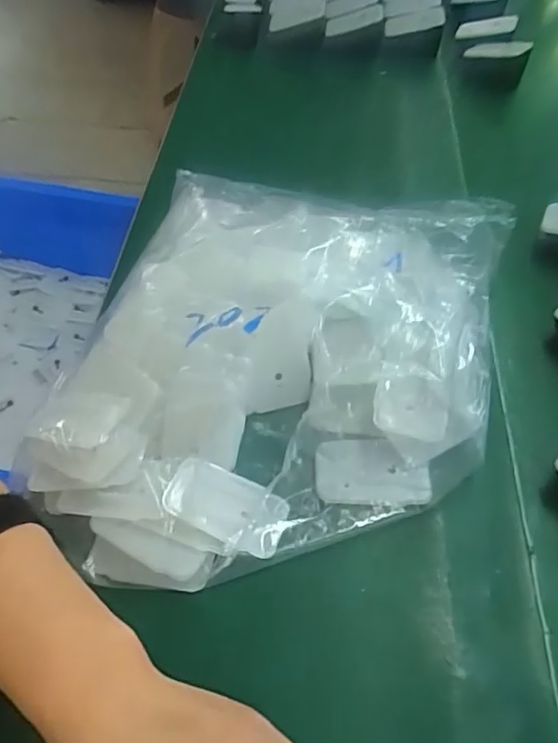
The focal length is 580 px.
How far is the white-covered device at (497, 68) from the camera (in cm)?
67.2
